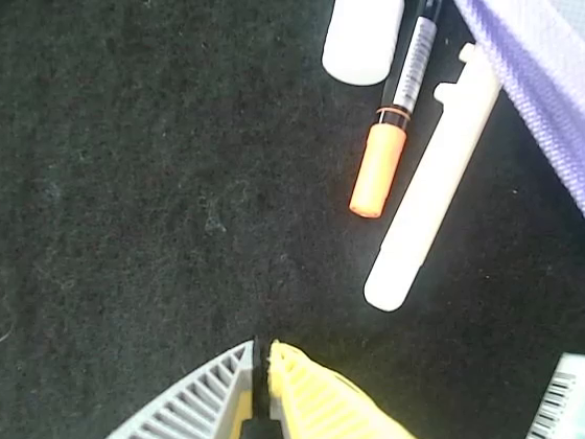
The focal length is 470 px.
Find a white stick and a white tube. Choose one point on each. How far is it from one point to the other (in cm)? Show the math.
White stick: pixel (435, 178), depth ≈ 14.3 cm
White tube: pixel (360, 37), depth ≈ 15.0 cm
Gap in the image plane ≈ 5.0 cm
Depth gap = 15.0 - 14.3 = 0.7 cm
Total distance = sqrt(gap in the image plane^2 + depth gap^2) = sqrt(5.0^2 + 0.7^2) = 5.0 cm
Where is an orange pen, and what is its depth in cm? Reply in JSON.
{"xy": [379, 174], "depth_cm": 14.7}
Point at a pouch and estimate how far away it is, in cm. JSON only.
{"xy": [555, 104], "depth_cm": 14.4}
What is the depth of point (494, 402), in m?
0.146
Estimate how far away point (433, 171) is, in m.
0.144
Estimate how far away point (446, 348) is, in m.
0.148
